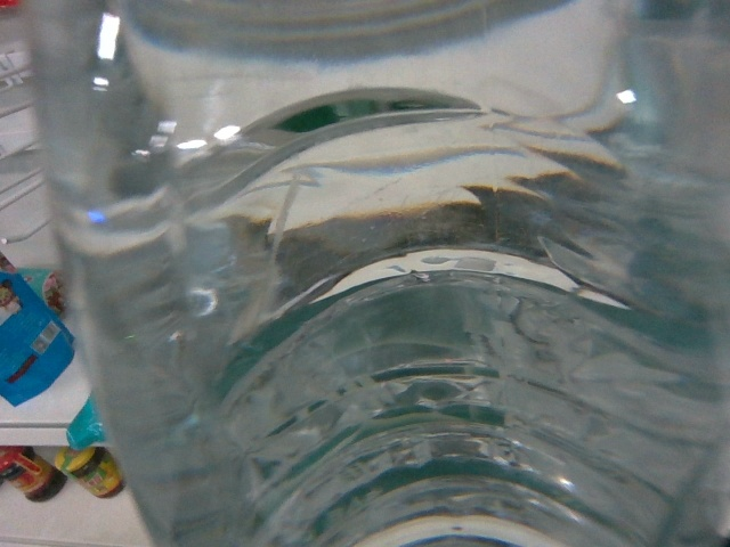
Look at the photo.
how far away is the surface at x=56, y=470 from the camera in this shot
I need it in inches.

Along the camera's viewing axis, the surface at x=56, y=470 is 31.7 in out.

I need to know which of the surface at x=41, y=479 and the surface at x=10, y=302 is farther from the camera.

Looking at the surface at x=41, y=479 and the surface at x=10, y=302, the one further back is the surface at x=41, y=479.

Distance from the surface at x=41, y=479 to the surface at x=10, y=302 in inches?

Going straight from the surface at x=10, y=302 to the surface at x=41, y=479 covers 13.8 in.

